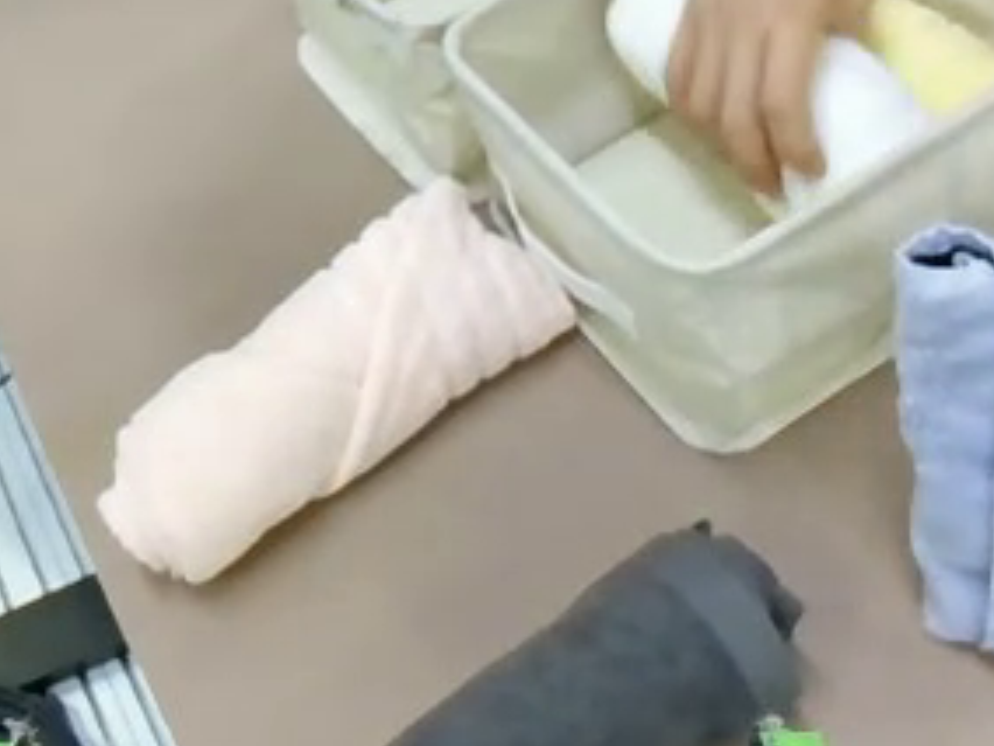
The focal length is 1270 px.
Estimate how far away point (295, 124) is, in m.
0.802
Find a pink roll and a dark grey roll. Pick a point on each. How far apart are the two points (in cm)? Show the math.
Pink roll: at (428, 306), depth ≈ 60.4 cm
Dark grey roll: at (663, 667), depth ≈ 46.2 cm
Gap in the image plane ≈ 16.8 cm
Depth gap = 60.4 - 46.2 = 14.2 cm
Straight-line distance = sqrt(gap in the image plane^2 + depth gap^2) = sqrt(16.8^2 + 14.2^2) = 22.0 cm
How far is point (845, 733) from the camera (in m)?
0.497
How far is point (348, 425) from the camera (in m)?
0.598
